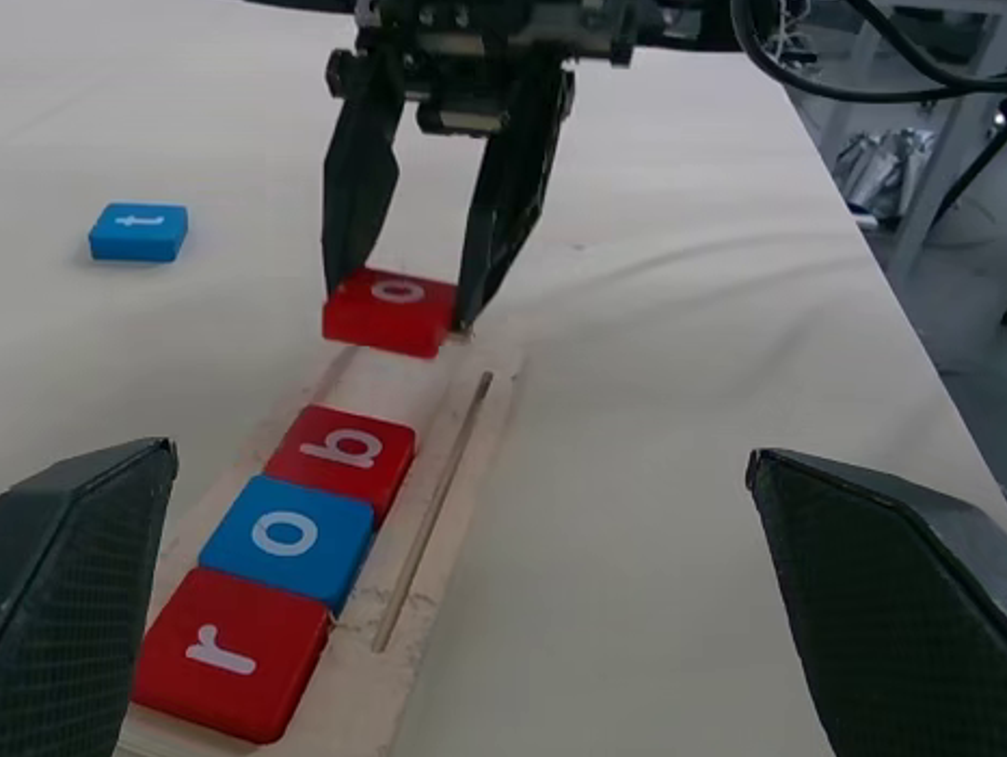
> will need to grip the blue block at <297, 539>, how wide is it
About 3.1cm, judging by the image.
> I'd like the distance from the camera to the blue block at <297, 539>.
18.0cm.
